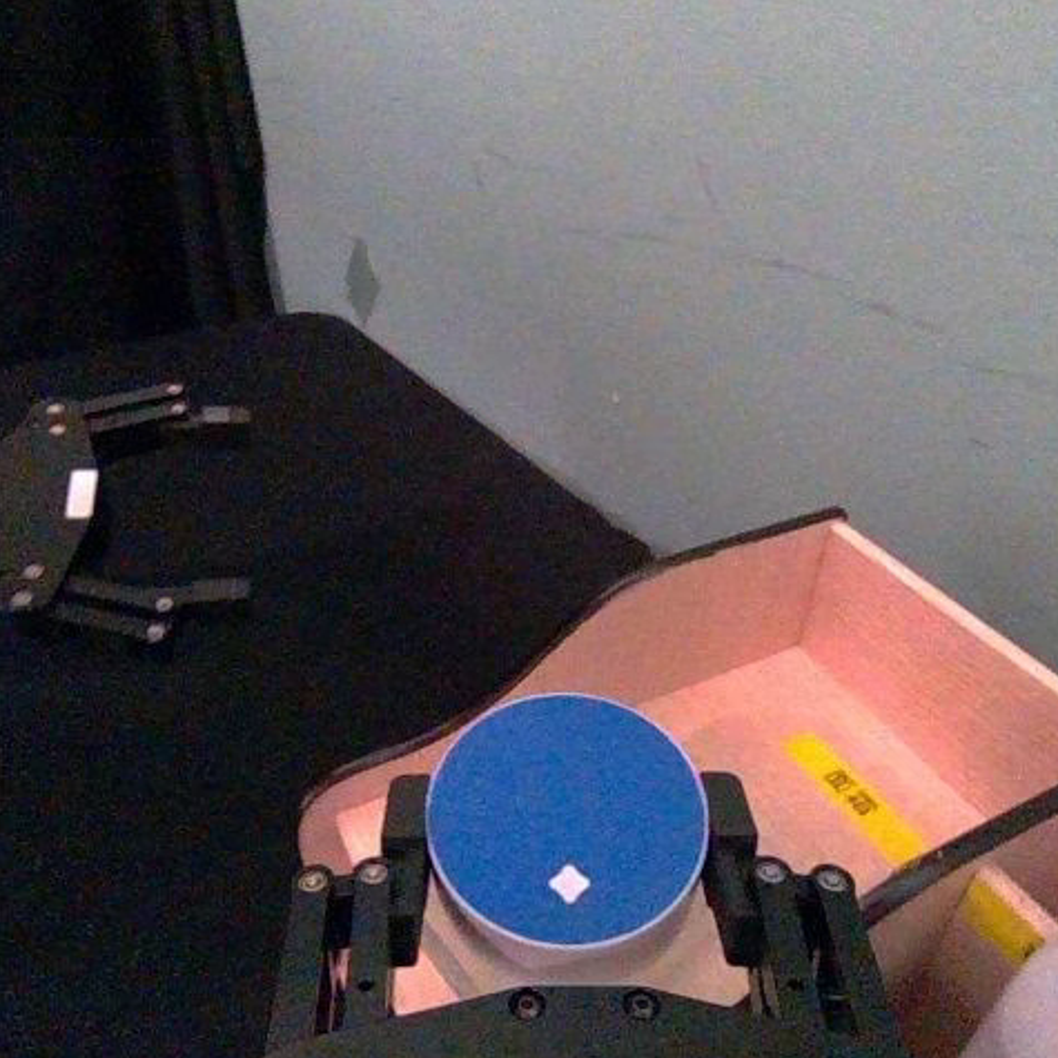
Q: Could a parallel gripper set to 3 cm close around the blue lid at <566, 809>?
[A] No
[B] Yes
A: A
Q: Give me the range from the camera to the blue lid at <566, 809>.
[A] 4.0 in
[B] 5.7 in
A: B
